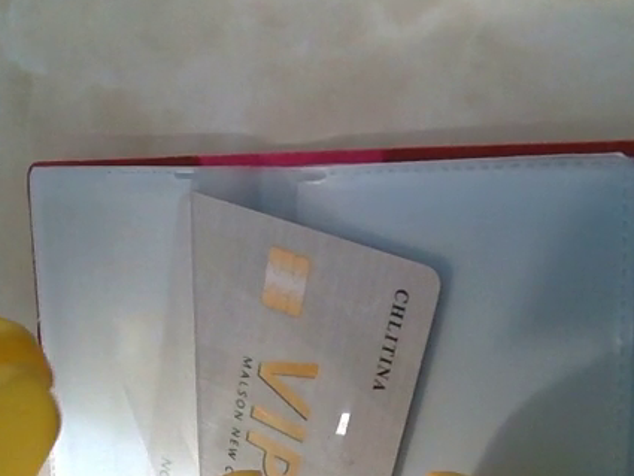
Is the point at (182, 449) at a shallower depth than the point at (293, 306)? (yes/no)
no

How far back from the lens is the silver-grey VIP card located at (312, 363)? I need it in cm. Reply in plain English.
Around 10.2 cm.

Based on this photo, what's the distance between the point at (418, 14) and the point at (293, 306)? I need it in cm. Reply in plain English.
Close to 5.4 cm.

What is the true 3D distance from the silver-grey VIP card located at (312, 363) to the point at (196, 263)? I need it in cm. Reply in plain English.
3.3 cm or so.

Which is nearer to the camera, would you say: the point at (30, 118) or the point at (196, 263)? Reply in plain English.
The point at (196, 263) sits closer.

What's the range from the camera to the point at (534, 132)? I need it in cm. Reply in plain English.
8.9 cm or so.

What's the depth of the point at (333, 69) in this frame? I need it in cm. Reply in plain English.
Close to 10.8 cm.

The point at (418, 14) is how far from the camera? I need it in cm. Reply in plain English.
It's about 9.9 cm away.

